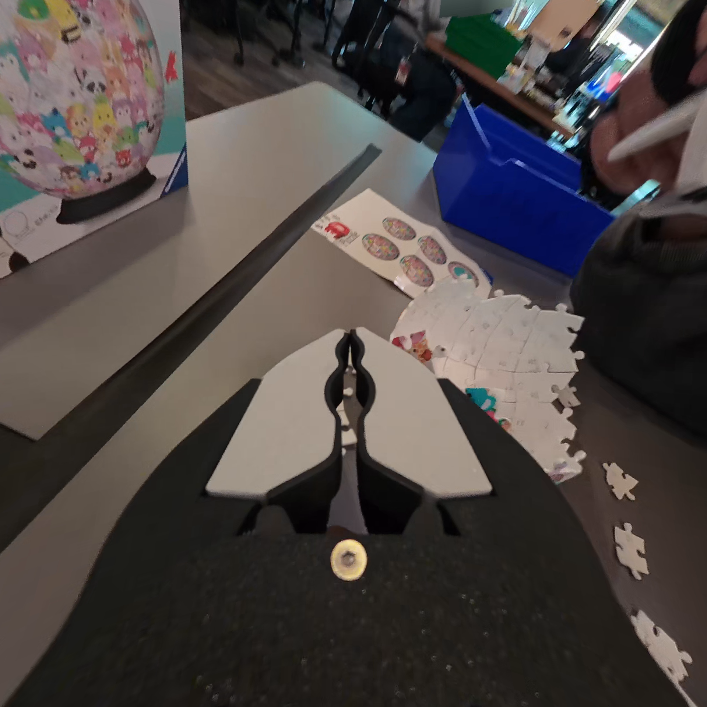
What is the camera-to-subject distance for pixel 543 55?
1824 millimetres

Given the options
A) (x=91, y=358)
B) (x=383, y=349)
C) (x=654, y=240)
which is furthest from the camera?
(x=654, y=240)

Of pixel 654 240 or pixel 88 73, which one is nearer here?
pixel 88 73

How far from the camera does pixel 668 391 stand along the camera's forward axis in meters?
0.34

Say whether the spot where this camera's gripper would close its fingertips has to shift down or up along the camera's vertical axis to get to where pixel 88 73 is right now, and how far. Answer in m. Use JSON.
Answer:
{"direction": "up", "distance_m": 0.143}

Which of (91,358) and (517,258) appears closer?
(91,358)

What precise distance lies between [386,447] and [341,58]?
8.041 feet

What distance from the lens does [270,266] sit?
25.9 centimetres

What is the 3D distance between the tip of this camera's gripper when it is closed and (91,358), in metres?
0.15

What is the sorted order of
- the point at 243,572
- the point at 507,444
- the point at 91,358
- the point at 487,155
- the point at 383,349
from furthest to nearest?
the point at 487,155 > the point at 91,358 > the point at 383,349 > the point at 507,444 > the point at 243,572

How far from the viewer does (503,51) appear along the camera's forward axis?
46.09 inches

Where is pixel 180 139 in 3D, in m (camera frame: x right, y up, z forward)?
(-0.140, 0.173, 0.240)

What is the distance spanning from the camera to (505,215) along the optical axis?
1.373 ft

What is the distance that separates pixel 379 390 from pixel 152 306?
0.18 meters

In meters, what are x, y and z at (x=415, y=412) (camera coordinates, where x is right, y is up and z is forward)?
(0.017, -0.017, 0.082)

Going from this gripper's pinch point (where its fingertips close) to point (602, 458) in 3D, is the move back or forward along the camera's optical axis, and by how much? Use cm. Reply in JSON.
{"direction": "forward", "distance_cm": 14.2}

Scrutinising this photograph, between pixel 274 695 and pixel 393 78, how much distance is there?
2.33m

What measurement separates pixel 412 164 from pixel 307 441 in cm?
57.3

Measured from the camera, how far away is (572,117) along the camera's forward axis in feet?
13.52

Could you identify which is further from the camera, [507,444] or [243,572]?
[507,444]

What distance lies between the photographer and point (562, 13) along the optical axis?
5.542ft

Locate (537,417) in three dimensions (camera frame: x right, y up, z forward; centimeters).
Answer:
(12.0, -4.2, 19.4)

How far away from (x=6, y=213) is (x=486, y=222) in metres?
0.48

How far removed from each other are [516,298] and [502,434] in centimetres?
15.9

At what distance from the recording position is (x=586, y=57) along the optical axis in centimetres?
282.2

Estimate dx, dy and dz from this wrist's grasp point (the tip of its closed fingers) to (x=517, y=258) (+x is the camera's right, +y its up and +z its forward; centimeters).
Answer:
(25.7, 13.8, 32.0)

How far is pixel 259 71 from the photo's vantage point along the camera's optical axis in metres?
2.17
